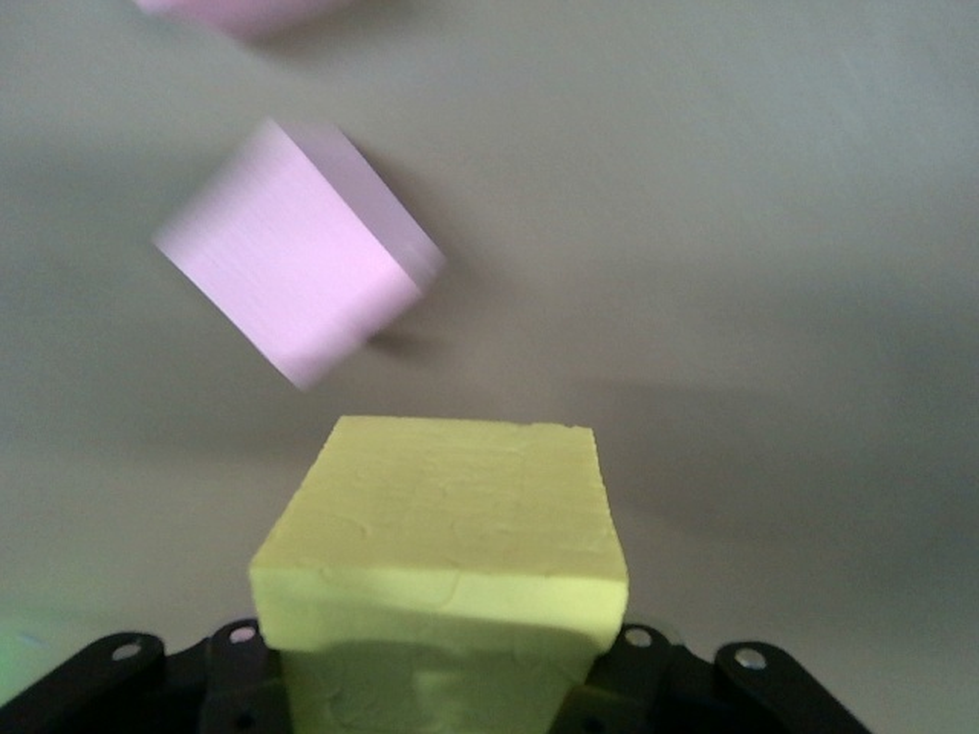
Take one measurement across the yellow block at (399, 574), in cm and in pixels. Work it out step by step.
Physical size ≈ 6.6 cm
Edge pixels: (250, 574), (626, 574)
Apparent size = 626 - 250 = 376 px
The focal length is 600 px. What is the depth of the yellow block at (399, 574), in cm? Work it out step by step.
Distance from the camera = focal length * physical size / apparent size = 600 * 6.6 / 376 = 10.5 cm
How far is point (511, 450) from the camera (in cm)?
14.6
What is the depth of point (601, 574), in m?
0.105
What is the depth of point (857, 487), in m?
0.288
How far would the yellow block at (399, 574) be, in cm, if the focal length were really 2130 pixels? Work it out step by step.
Distance from the camera = focal length * physical size / apparent size = 2130 * 6.6 / 376 = 37.4 cm
